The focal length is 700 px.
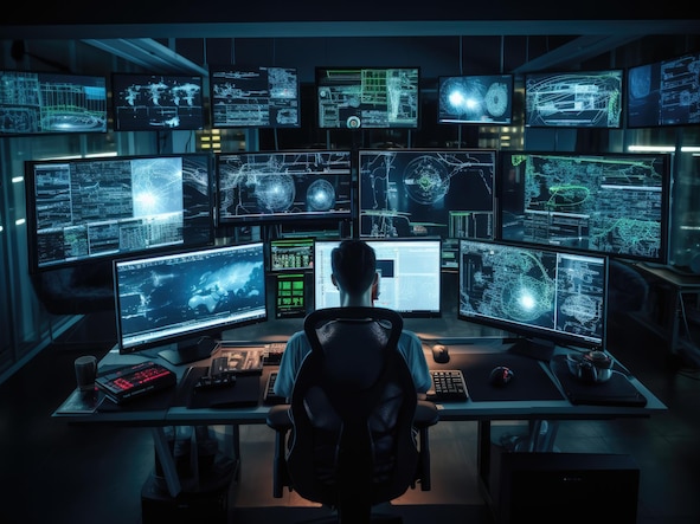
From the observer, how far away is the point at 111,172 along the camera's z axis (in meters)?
3.33

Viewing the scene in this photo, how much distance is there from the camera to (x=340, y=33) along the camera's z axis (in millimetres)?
3553

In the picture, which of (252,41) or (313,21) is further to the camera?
(252,41)

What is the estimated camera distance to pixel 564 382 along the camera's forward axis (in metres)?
2.66

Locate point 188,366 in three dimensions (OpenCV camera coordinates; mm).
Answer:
(-666, 431, 2900)

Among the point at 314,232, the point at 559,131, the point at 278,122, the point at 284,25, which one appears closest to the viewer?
the point at 284,25

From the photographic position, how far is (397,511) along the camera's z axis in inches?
120

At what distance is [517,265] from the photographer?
2.93 metres

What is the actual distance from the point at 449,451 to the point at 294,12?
7.52ft

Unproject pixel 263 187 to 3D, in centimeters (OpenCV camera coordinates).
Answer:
(-44, -38, 354)

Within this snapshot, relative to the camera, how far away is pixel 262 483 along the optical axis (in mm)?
3282

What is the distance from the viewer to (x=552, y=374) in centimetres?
279

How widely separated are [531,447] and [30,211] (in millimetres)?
2396

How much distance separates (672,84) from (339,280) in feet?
10.3

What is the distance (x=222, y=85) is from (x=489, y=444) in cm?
315

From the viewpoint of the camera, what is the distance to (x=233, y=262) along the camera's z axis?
2988mm

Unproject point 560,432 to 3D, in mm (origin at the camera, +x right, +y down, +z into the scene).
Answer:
(1133, 916, 3761)

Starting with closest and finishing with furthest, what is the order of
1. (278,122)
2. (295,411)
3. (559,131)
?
1. (295,411)
2. (278,122)
3. (559,131)

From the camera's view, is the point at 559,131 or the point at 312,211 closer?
the point at 312,211

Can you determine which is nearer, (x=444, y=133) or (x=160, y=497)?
(x=160, y=497)

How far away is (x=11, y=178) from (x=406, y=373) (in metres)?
3.79

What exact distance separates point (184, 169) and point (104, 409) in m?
1.39

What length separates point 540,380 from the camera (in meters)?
2.73
